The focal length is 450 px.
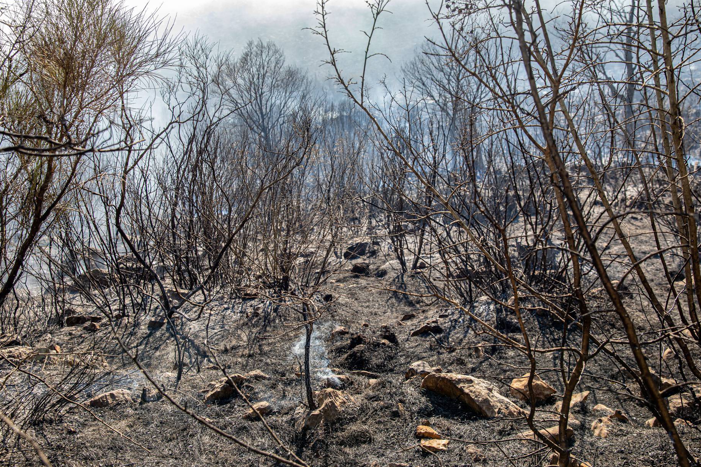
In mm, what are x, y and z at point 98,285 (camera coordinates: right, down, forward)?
(-2578, 529, 4571)

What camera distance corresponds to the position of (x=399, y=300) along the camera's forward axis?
16.8 feet

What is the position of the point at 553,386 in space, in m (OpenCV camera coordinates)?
(1.29, 0.98, 2.83)

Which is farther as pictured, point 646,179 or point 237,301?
point 237,301

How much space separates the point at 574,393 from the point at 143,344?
10.6 ft

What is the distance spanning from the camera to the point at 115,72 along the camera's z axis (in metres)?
3.07

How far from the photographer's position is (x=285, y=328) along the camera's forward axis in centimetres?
403

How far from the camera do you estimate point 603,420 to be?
228 centimetres

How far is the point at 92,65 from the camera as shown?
2.82m

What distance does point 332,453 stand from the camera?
85.2 inches

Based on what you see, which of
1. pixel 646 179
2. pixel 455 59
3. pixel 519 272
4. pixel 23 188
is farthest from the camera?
pixel 519 272

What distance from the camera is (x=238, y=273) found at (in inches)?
203

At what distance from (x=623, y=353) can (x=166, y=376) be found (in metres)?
3.29

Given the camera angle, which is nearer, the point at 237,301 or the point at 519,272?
the point at 519,272

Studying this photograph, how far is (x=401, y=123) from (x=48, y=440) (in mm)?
5904

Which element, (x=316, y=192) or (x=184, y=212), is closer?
(x=184, y=212)

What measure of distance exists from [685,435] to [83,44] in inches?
155

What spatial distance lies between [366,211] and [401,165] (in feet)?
8.20

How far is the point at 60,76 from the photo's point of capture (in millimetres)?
2693

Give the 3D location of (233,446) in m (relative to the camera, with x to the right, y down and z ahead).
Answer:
(-0.59, 1.08, 2.26)

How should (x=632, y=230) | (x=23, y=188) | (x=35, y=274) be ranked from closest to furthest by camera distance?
1. (x=23, y=188)
2. (x=35, y=274)
3. (x=632, y=230)

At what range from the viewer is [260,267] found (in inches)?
166

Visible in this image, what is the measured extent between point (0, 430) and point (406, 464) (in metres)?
1.92
